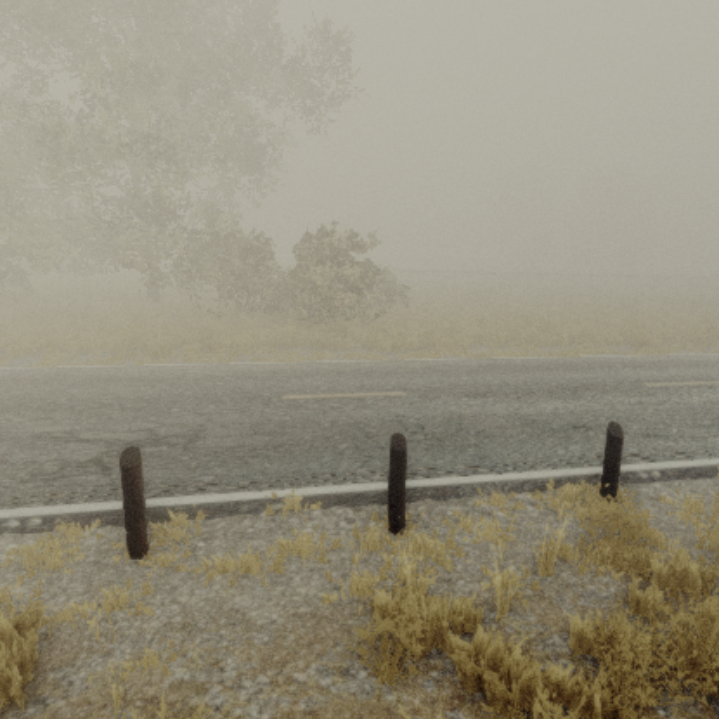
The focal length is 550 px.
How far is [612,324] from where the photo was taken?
20.4 m

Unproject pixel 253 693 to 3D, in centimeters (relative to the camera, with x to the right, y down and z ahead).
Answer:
(-70, 229, 382)

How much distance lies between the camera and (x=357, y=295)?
1873 cm

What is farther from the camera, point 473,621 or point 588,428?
point 588,428

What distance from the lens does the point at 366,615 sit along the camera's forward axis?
180 inches

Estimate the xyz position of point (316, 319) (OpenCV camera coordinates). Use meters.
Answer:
(-1.38, -1.33, 19.07)

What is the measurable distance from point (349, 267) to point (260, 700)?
1656 centimetres

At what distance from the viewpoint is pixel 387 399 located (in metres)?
9.94

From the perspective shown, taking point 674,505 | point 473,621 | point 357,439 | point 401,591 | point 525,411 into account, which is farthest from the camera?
point 525,411

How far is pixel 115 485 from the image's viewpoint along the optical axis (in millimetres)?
6654

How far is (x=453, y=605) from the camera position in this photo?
439 centimetres

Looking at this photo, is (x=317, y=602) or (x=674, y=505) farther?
(x=674, y=505)

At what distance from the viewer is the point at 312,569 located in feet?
17.2

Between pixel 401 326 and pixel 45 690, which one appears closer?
pixel 45 690

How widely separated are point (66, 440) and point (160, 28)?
1715cm

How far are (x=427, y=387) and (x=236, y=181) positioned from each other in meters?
17.8

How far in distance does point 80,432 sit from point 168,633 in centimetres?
465

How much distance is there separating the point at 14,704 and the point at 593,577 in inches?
182

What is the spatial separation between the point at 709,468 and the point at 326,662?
6.01 metres

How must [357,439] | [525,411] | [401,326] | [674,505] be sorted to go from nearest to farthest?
[674,505] < [357,439] < [525,411] < [401,326]

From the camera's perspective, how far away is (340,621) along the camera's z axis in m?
4.52

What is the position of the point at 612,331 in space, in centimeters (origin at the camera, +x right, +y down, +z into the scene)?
(885, -95, 1861)
